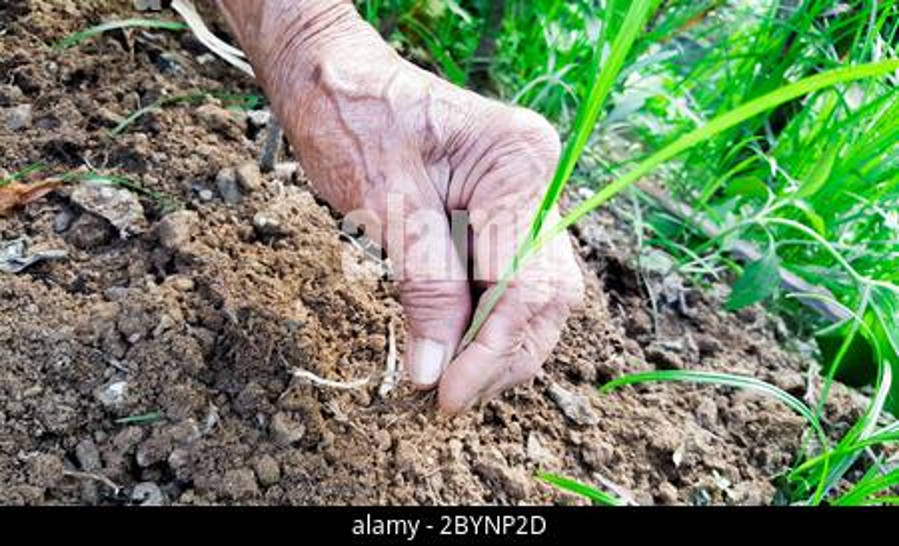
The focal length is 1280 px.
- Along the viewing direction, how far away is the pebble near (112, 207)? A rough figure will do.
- Approx. 20 in
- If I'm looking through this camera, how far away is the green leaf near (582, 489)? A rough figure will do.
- Approx. 18 in
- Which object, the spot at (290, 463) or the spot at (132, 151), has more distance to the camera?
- The spot at (132, 151)
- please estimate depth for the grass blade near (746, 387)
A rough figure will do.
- Approx. 19 in
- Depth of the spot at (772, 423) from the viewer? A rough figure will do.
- Approx. 21 in
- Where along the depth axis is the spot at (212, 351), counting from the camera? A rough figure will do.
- Approx. 19 in
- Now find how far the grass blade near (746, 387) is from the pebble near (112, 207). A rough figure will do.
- Approx. 10 in
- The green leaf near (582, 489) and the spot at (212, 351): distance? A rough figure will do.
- Approx. 6 in
